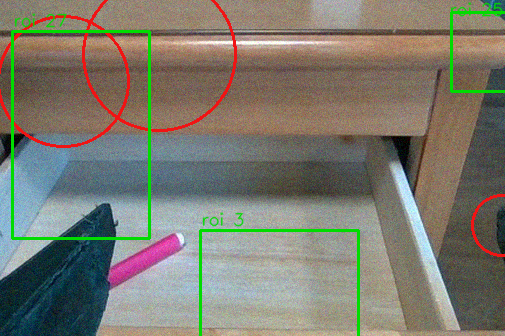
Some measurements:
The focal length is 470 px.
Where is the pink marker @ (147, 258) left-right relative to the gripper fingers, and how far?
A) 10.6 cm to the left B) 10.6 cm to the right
A
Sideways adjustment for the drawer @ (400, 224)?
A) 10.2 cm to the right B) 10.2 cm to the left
A
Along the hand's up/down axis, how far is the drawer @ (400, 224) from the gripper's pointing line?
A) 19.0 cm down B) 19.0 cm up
A
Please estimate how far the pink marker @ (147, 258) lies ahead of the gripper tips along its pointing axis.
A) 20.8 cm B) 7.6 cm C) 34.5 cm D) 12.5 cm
A
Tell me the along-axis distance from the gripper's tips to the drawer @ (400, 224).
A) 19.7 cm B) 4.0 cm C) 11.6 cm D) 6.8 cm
A
